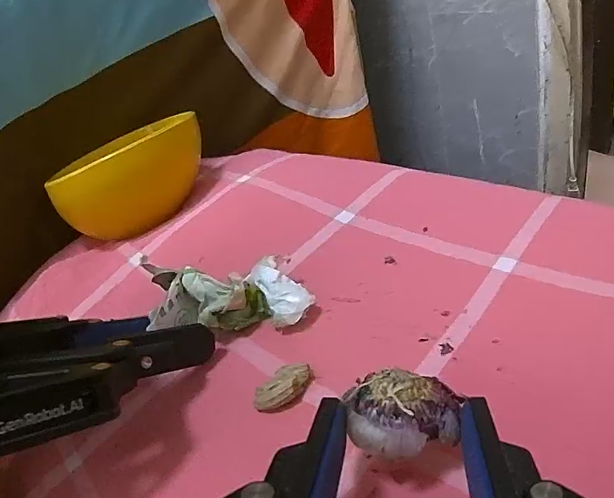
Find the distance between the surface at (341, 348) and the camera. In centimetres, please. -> ~18.0 centimeters
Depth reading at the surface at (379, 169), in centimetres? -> ~29.8 centimeters
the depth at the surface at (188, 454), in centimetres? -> ~15.5 centimeters
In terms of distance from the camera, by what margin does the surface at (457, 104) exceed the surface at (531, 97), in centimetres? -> ~8.3 centimeters
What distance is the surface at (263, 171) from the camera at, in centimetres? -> ~33.3 centimeters
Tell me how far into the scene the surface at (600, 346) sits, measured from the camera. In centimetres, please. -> ~13.0 centimeters
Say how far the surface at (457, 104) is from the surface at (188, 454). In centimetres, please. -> ~61.3 centimeters
